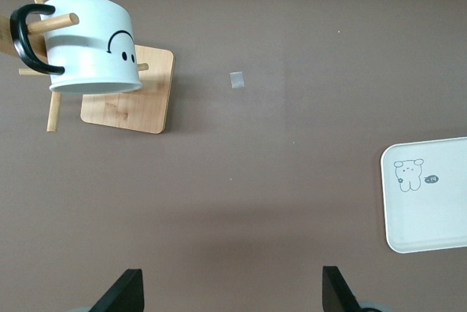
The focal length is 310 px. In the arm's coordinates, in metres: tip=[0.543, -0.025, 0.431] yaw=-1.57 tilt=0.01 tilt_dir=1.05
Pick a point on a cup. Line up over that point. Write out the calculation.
Cup: pixel (90, 46)
Going straight down, the gripper lands at: (250, 172)
Offset right in the image ≈ -0.147 m
Offset up in the image ≈ 0.165 m
Image right, in the arm's axes = (cos(yaw), sin(yaw)) = (cos(-1.57), sin(-1.57)) = (0.001, -1.000)
Image up, in the arm's axes = (-sin(yaw), cos(yaw)) = (1.000, 0.001)
Move = offset right · image right + offset up · image up = -0.147 · (0.001, -1.000) + 0.165 · (1.000, 0.001) = (0.165, 0.147) m
Goal = tip + move = (0.543, -0.025) + (0.165, 0.147) = (0.708, 0.122) m
Length of the move = √(0.165² + 0.147²) = 0.221 m
Already lined up (within 0.02 m)? 0.221 ≥ 0.02, so no
